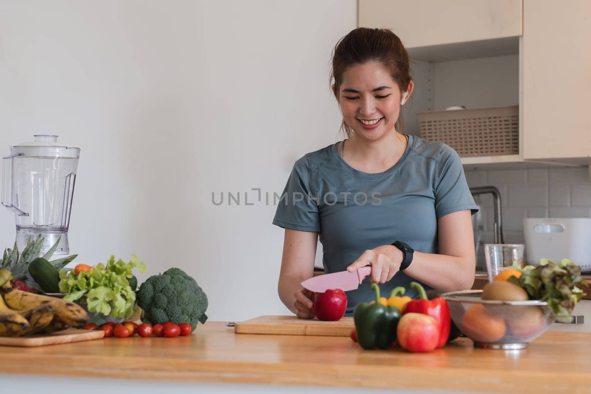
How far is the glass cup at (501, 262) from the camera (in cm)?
185.8
